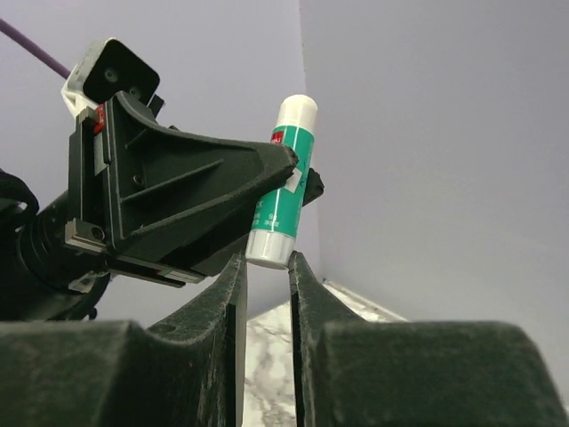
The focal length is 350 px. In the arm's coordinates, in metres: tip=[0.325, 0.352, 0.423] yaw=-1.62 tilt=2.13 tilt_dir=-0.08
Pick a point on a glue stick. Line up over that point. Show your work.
Glue stick: at (271, 240)
Where the gripper would land: (273, 261)
Offset right in the picture ≈ 0.000 m
Offset up in the picture ≈ -0.007 m (measured parallel to the ground, though from here the point appears above the landing spot)
Picture right, in the arm's axes = (cos(yaw), sin(yaw)) = (cos(-1.62), sin(-1.62)) = (-0.049, -0.999)
Picture up, in the arm's axes = (-sin(yaw), cos(yaw)) = (0.999, -0.049)
Move = offset right × picture right + offset up × picture up = 0.000 × (-0.049, -0.999) + (-0.007) × (0.999, -0.049) = (-0.007, 0.000) m
Goal = tip + move = (0.325, 0.352) + (-0.007, 0.000) = (0.318, 0.352) m
Distance to move = √((-0.007)² + 0.000²) = 0.007 m
Already lined up (within 0.02 m)? 0.007 < 0.02, so yes
